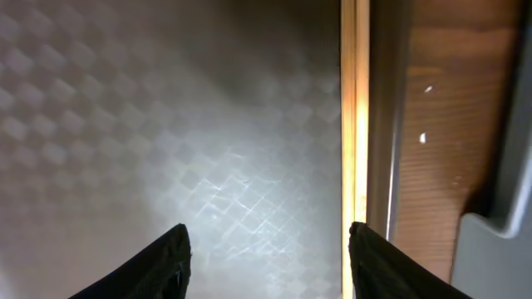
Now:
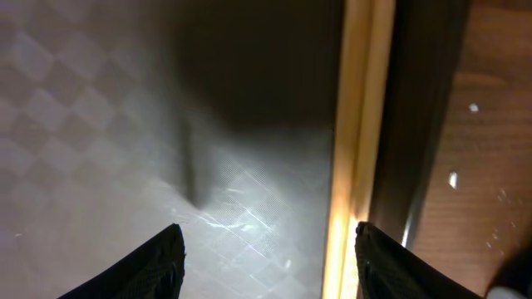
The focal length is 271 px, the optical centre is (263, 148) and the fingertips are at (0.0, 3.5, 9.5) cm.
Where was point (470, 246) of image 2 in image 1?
[442, 185]
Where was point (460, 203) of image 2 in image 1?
[428, 154]
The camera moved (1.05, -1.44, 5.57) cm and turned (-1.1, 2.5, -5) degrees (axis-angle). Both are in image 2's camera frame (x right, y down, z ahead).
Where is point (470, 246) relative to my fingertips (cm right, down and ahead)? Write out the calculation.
In image 1: (442, 185)
Lens distortion: small
Without the rotation = (442, 185) rotated by (1.1, -2.5, 5) degrees = (421, 193)
Disparity in y = 193 − 246 = -53 px
Pixels from centre = 193 − 148 = 45 px
Depth = (focal length × move down − pixels from centre × move ahead) / disparity = (271 × (-1.44) − 45 × 5.57) / (-53) = (-390.24 − 250.65) / (-53) = -640.89 / (-53) = 12.1 cm
Right of the camera ≈ 9.4 cm
Down from the camera ≈ 4.4 cm
Offset = (right, down, depth) − fingertips = (9.4, 4.4, 12.1) − (0.0, 3.5, 9.5) = (9.4, 0.9, 2.6) cm
Between the fingers? no
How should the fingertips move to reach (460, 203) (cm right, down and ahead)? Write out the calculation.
In image 1: (428, 154)
Lens distortion: small
Without the rotation = (428, 154) rotated by (1.1, -2.5, 5) degrees = (411, 162)
Disparity in x = 411 − 460 = -49 px
Pixels from centre = 411 − 263 = 148 px
Depth = (focal length × move right − pixels from centre × move ahead) / disparity = (271 × 1.05 − 148 × 5.57) / (-49) = (284.55 − 824.36) / (-49) = -539.81 / (-49) = 11.0 cm
Right of the camera = (x − centre x) × depth / focal length = (460 − 263) × 11.0 / 271 = 8.0 cm
Down from the camera = (y − centre y) × depth / focal length = (203 − 148) × 11.0 / 271 = 2.2 cm
Offset = (right, down, depth) − fingertips = (8.0, 2.2, 11.0) − (0.0, 3.5, 9.5) = (8.0, -1.3, 1.5) cm
Between the fingers? no
